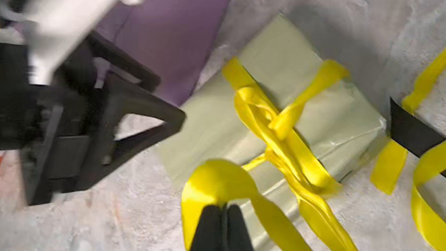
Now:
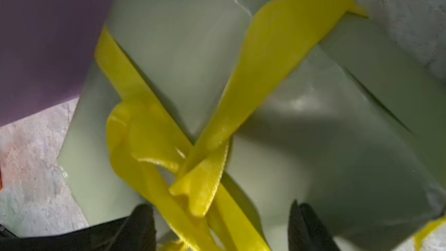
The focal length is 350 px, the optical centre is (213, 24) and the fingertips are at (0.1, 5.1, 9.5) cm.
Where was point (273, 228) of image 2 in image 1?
[316, 144]
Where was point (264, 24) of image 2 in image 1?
[325, 67]
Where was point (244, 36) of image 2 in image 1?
[315, 70]
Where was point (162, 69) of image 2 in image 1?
[269, 77]
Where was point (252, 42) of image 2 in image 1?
[319, 72]
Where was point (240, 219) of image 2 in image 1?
[298, 141]
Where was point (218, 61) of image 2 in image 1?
[300, 79]
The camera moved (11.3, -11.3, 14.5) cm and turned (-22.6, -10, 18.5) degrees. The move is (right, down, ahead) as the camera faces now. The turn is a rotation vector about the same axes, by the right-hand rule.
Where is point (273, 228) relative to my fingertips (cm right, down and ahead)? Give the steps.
Match in image 1: (316, 144)
Lens distortion: small
Corrected for the turn = (316, 144) rotated by (22.6, 10, -18.5) degrees = (394, -43)
Disparity in y = -43 - 228 = -271 px
Pixels from centre = -43 - 24 = -67 px
Depth = (focal length × move down - pixels from centre × move ahead) / disparity = (350 × (-11.3) - (-67) × 14.5) / (-271) = (-3955 - (-971.5)) / (-271) = -2983.5 / (-271) = 11.0 cm
Right of the camera ≈ 1.9 cm
Down from the camera ≈ 6.0 cm
Offset = (right, down, depth) - fingertips = (1.9, 6.0, 11.0) - (0.1, 5.1, 9.5) = (1.8, 0.9, 1.5) cm
Between the fingers? maybe
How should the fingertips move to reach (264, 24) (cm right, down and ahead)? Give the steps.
Match in image 1: (325, 67)
Lens distortion: small
Corrected for the turn = (325, 67) rotated by (22.6, 10, -18.5) degrees = (390, -129)
Disparity in y = -129 - 24 = -153 px
Pixels from centre = -129 - 24 = -153 px
Depth = (focal length × move down - pixels from centre × move ahead) / disparity = (350 × (-11.3) - (-153) × 14.5) / (-153) = (-3955 - (-2218.5)) / (-153) = -1736.5 / (-153) = 11.3 cm
Right of the camera = (x - centre x) × depth / focal length = (264 - 213) × 11.3 / 350 = 1.6 cm
Down from the camera = (y - centre y) × depth / focal length = (24 - 24) × 11.3 / 350 = 0.0 cm
Offset = (right, down, depth) - fingertips = (1.6, 0.0, 11.3) - (0.1, 5.1, 9.5) = (1.5, -5.1, 1.8) cm
Between the fingers? no
